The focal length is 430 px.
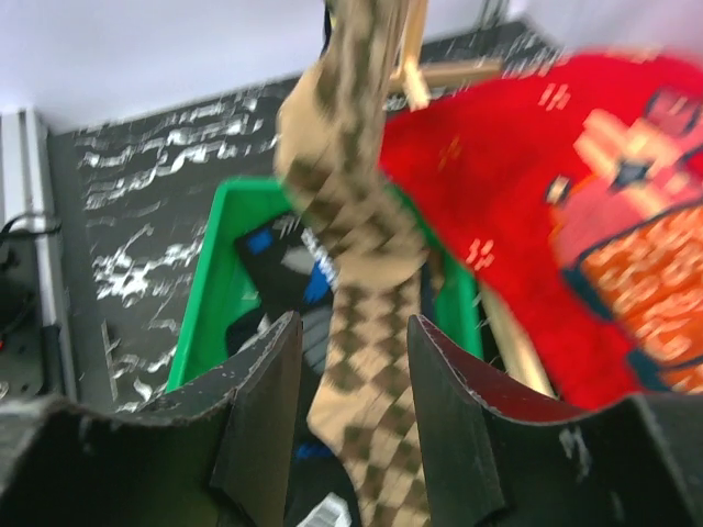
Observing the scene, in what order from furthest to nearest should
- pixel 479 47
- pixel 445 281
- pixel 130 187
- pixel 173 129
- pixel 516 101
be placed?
pixel 479 47 > pixel 173 129 > pixel 130 187 > pixel 445 281 > pixel 516 101

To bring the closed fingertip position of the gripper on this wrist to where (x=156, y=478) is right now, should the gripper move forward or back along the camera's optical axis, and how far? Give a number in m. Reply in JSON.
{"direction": "back", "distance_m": 0.097}

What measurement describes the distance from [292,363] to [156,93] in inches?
23.40

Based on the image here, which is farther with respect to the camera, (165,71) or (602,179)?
(165,71)

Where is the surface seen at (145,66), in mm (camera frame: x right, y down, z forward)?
(-280, -269, 566)

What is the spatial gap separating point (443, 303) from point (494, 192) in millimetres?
120

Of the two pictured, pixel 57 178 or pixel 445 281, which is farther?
pixel 57 178

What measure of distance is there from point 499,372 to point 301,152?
0.192 meters

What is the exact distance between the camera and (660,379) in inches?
11.03

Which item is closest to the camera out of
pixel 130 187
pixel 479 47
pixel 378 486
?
pixel 378 486

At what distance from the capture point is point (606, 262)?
310 millimetres

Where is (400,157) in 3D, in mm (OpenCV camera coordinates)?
(41, -102, 396)

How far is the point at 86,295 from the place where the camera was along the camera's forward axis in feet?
1.435

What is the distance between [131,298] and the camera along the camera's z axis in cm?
43.5

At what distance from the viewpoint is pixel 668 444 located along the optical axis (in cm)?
3.1

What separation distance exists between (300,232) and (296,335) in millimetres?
306

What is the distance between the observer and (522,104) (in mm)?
368

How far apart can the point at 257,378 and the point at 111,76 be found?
0.622 meters

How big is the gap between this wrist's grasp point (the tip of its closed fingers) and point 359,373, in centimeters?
18.9

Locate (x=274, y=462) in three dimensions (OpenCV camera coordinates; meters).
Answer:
(-0.020, 0.048, 0.106)

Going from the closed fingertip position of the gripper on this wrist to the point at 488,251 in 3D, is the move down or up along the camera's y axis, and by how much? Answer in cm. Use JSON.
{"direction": "up", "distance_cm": 3.3}

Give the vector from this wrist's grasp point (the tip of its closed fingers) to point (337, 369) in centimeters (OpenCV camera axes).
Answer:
(-1.2, 5.9, 18.6)

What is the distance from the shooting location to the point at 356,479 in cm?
30.0

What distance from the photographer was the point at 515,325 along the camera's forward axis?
373 mm

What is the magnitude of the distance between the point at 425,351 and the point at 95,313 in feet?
1.385

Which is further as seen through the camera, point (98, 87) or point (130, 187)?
point (98, 87)

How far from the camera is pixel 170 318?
42.4 centimetres
